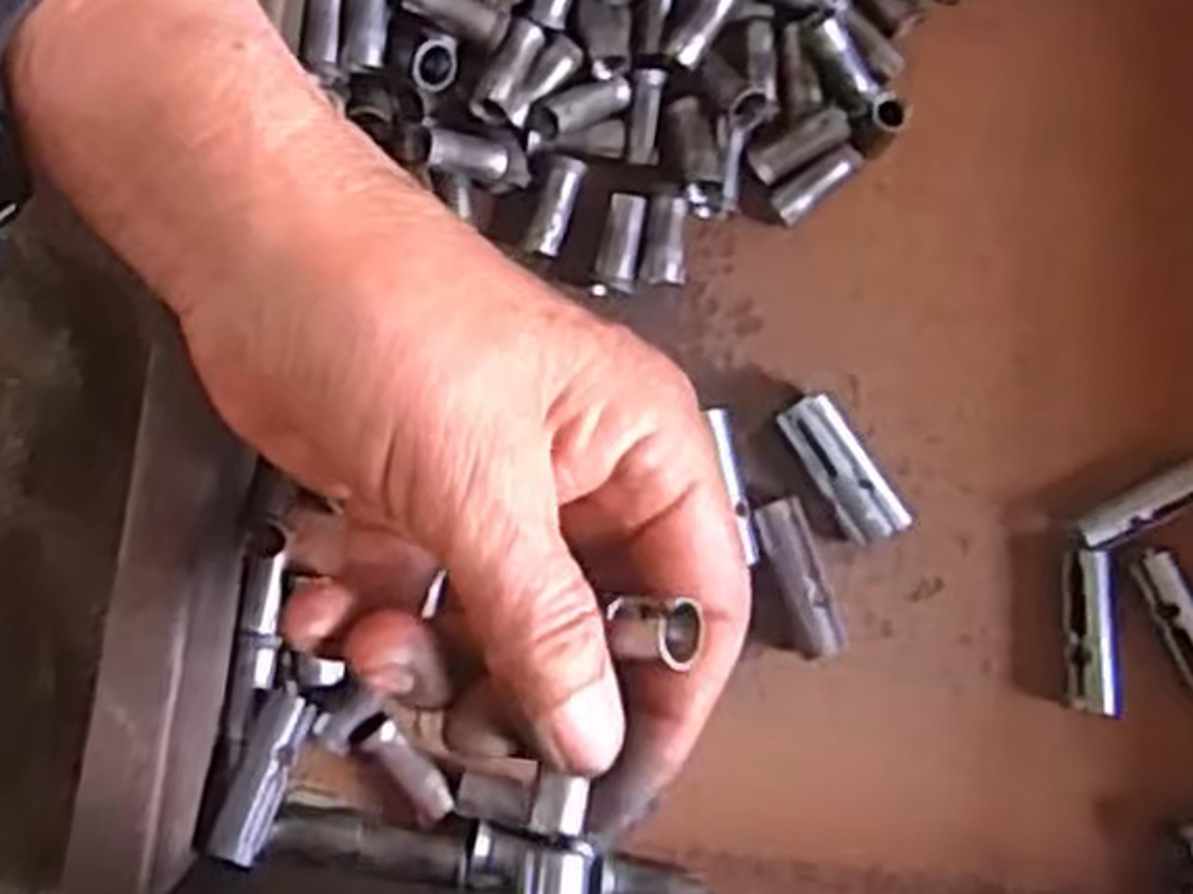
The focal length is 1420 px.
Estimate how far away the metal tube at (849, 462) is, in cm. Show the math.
Edges: (791, 399), (888, 543)
Actual span ~ 4.1 cm
Span in pixels = sqrt((888 - 791)**2 + (543 - 399)**2) = 174 px
Depth = focal length * actual span / span in pixels = 1420 * 4.1 / 174 = 33.5 cm
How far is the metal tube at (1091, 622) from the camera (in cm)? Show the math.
Edges: (1090, 546), (1092, 718)
Actual span ~ 4.0 cm
Span in pixels = sqrt((1092 - 1090)**2 + (718 - 546)**2) = 172 px
Depth = focal length * actual span / span in pixels = 1420 * 4.0 / 172 = 33.0 cm
